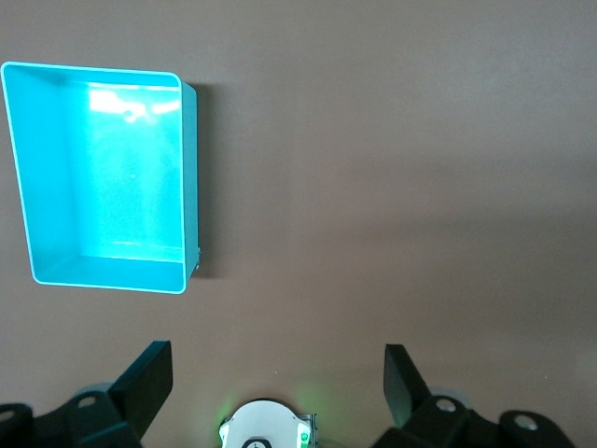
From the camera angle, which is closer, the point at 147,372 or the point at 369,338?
the point at 147,372

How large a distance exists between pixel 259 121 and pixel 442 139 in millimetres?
301

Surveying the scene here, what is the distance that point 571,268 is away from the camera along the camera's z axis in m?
0.65

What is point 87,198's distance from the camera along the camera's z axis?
0.63m

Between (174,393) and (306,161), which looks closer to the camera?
(306,161)

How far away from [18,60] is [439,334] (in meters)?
0.86

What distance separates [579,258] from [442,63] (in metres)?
0.43

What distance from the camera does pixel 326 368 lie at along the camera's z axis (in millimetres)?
714

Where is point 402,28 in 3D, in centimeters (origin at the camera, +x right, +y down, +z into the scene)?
(15.4, -30.4, 54.7)

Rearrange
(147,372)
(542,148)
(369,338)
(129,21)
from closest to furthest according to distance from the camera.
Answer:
(147,372), (129,21), (542,148), (369,338)

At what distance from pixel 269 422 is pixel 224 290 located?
27.4 cm

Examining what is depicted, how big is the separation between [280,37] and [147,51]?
0.685ft

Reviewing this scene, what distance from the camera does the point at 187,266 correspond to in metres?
0.59

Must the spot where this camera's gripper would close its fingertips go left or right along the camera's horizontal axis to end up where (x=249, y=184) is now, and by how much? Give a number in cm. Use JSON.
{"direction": "left", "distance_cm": 7.8}

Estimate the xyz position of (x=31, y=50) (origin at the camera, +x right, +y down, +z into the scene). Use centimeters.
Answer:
(-42.4, -27.8, 56.3)

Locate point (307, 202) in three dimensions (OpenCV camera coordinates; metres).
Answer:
(0.010, -0.045, 0.623)

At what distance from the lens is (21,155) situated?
52.0 centimetres

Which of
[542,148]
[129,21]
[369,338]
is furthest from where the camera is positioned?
[369,338]

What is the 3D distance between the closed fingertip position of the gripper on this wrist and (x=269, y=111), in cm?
49.0

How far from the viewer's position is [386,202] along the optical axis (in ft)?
2.04

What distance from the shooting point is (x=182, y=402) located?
74.2cm

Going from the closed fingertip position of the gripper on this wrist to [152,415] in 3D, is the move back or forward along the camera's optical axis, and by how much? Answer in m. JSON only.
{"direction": "back", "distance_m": 0.030}

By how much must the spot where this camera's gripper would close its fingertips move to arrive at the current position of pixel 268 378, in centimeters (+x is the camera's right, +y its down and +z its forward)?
(-5.6, 23.9, 55.9)

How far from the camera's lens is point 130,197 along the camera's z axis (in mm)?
626

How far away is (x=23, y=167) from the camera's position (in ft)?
1.73

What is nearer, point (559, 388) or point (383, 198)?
point (383, 198)

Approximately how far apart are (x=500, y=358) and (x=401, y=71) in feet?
1.87
